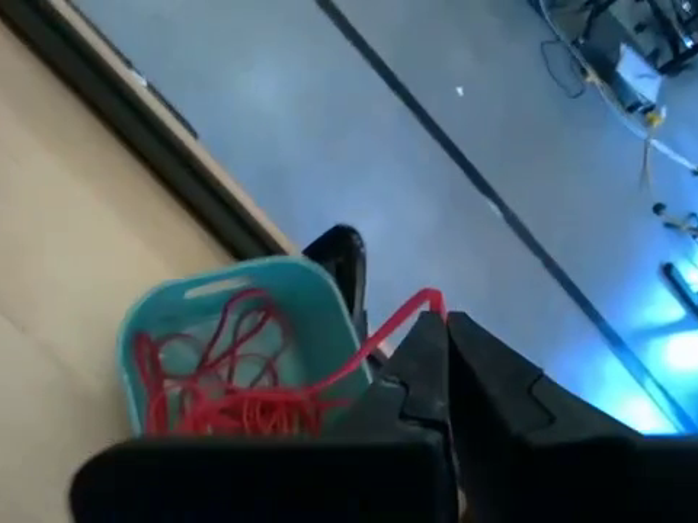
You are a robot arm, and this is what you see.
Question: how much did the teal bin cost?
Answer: Can't tell the bin's price from a photo.

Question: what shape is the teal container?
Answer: It's roughly square with rounded corners and an open top.

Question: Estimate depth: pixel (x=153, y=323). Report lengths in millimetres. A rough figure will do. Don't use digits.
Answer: Two hundred forty-six millimetres

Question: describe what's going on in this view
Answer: A dark gripper is holding a strand of red, cord-like material near a teal bin that has more of it tangled inside. The bin sits on a light wood-coloured surface, with a grey floor crossed by a dark line beyond it. There's some equipment with cables at the upper right and a bright blue glow at the lower right.

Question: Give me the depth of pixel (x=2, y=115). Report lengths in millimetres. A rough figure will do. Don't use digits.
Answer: Two hundred seventy millimetres

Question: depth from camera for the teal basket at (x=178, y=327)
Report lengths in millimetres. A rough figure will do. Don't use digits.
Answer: Two hundred sixty-one millimetres

